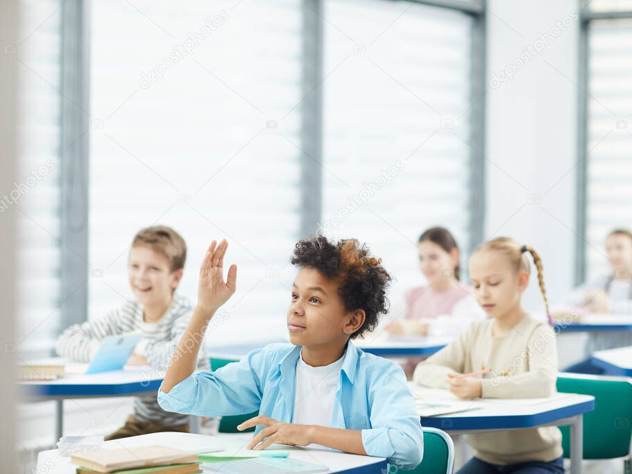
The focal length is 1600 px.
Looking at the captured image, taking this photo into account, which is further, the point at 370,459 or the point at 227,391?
the point at 227,391

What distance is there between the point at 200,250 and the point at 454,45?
3.51 metres

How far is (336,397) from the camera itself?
3.55 metres

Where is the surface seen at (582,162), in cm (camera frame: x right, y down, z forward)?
(195, -54, 1174)

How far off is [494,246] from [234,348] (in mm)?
3923

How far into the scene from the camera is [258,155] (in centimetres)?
939

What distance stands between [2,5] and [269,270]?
844cm

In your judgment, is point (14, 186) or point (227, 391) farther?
point (227, 391)

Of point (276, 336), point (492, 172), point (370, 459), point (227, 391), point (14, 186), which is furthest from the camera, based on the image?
point (492, 172)

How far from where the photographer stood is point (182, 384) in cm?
353

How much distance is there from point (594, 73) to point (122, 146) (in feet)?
15.1

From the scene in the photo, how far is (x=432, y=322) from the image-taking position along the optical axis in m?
8.01

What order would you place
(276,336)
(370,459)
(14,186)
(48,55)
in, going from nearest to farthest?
(14,186), (370,459), (48,55), (276,336)

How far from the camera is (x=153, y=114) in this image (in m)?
8.46

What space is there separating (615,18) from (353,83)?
2277 mm

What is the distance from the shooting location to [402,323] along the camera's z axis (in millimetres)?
7866

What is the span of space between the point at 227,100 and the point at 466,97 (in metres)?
3.19

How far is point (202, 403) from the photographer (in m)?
3.61

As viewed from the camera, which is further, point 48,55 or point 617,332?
point 617,332

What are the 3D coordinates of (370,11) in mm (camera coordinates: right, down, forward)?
(354, -1473, 10483)

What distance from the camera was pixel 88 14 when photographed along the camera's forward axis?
26.4 feet

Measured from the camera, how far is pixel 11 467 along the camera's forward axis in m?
1.11

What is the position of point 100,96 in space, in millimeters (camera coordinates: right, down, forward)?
(-1089, -713, 8129)
